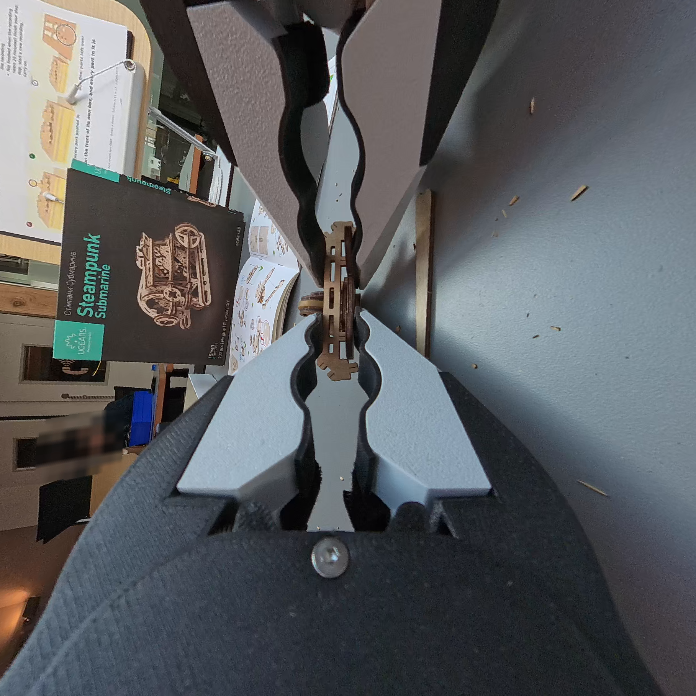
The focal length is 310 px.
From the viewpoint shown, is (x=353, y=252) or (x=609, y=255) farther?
(x=353, y=252)

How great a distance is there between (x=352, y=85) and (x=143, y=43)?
511 millimetres

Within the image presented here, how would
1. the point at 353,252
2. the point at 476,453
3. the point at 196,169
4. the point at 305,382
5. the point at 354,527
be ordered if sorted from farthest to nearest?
the point at 196,169
the point at 354,527
the point at 353,252
the point at 305,382
the point at 476,453

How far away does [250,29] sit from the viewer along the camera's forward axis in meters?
0.081

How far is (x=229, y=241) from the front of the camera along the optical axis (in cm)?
37.5

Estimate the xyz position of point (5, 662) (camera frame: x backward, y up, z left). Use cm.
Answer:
(-433.6, -446.2, 486.1)

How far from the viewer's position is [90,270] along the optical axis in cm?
30.7

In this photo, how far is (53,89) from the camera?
374 mm

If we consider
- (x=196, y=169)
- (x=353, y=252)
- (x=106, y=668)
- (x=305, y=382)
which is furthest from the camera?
(x=196, y=169)

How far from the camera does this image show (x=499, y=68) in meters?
0.112

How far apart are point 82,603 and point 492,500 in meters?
0.073

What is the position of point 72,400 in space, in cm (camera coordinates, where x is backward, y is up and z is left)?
(-381.9, -66.1, 348.8)

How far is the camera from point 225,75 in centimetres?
8.9

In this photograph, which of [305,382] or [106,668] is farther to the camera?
[305,382]

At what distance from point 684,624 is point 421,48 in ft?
0.477

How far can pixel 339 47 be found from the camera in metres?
0.082

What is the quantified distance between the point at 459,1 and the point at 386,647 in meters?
0.128

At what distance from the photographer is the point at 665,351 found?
0.073 m

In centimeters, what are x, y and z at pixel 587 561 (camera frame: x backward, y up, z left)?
(-5.5, -3.6, -4.1)

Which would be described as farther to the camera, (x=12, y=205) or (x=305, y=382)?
(x=12, y=205)

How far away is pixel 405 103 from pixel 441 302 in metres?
0.067

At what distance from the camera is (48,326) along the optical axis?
140.50 inches

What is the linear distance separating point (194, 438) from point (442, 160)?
139 millimetres
